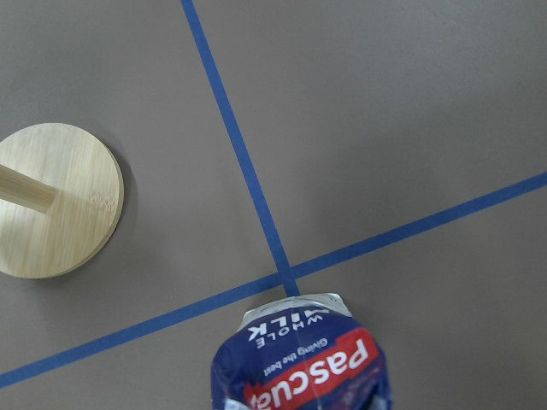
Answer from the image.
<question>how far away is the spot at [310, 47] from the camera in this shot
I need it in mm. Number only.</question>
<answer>358</answer>
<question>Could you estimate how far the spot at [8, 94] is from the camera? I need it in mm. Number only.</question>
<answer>363</answer>
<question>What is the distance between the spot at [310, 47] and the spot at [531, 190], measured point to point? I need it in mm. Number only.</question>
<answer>221</answer>
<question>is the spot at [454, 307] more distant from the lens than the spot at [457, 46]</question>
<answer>No</answer>
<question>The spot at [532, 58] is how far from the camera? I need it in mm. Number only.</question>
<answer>344</answer>
